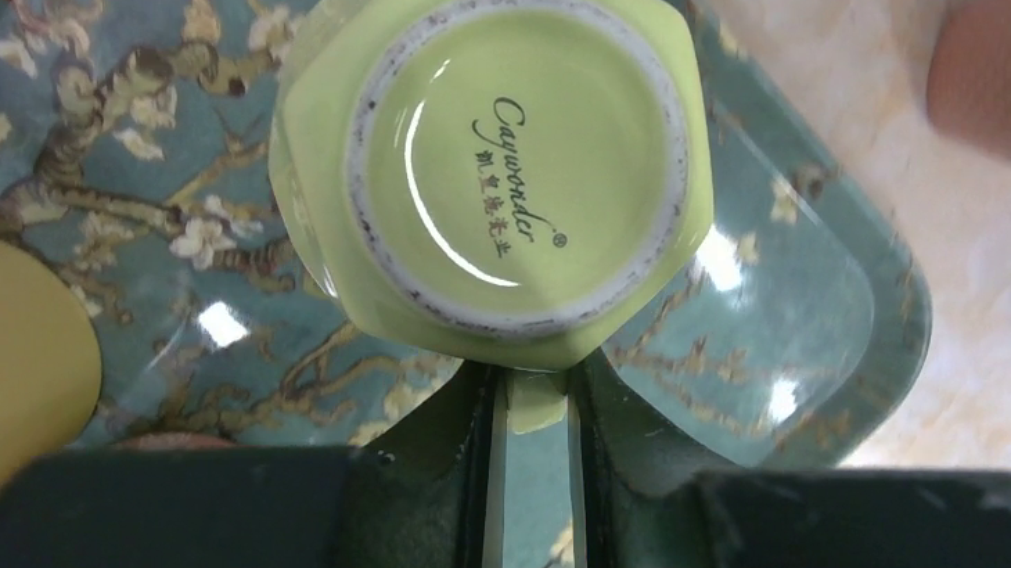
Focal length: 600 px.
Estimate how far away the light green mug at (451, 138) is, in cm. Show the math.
Actual span: about 6.2 cm
Endpoints: (278, 104), (711, 191)
Apparent span = sqrt((711 - 278)^2 + (191 - 104)^2) = 442 px
Distance from the camera = focal length * actual span / apparent span = 600 * 6.2 / 442 = 8.4 cm
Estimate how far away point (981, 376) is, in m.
0.242
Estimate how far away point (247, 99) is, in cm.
18.1
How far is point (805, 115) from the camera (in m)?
0.209
